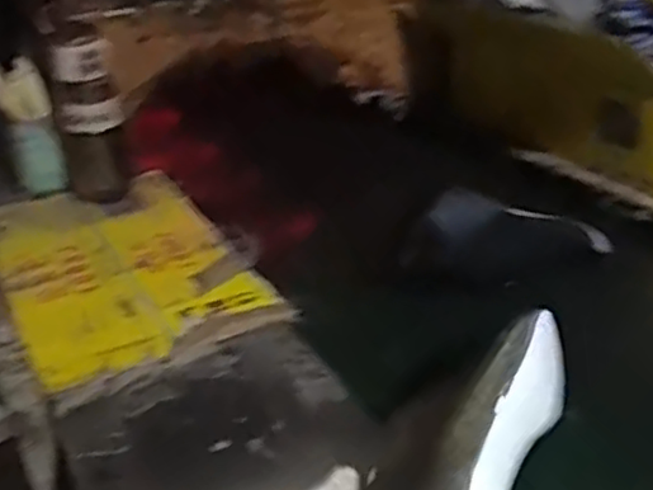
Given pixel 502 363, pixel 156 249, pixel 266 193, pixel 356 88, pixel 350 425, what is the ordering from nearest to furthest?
pixel 502 363 → pixel 350 425 → pixel 156 249 → pixel 356 88 → pixel 266 193

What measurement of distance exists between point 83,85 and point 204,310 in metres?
0.36

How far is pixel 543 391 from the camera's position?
0.56m

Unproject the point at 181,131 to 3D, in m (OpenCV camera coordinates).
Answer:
(-0.215, -0.169, 1.174)

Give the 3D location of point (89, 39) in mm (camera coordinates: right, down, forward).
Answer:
(-276, -239, 923)

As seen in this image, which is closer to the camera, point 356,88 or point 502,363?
point 502,363

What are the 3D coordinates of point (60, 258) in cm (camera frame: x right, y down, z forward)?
(-29.4, 1.4, 88.4)

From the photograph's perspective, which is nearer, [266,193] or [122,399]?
[122,399]

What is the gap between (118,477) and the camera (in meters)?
0.57

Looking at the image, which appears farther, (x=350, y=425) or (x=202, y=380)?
(x=202, y=380)

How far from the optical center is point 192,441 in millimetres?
612

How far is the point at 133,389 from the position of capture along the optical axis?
0.68m

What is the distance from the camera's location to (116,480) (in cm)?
56.9

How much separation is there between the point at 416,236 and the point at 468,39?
43.8cm

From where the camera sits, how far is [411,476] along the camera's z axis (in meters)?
0.49

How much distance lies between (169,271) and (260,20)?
0.43m

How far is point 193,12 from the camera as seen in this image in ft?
3.41

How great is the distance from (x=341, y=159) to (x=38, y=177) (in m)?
0.57

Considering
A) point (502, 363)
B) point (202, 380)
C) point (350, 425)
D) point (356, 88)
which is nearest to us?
point (502, 363)

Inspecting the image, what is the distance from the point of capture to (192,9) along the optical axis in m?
1.03

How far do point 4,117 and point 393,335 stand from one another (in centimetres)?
72.4

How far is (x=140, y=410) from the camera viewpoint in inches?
25.89

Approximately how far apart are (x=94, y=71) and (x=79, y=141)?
0.336 ft
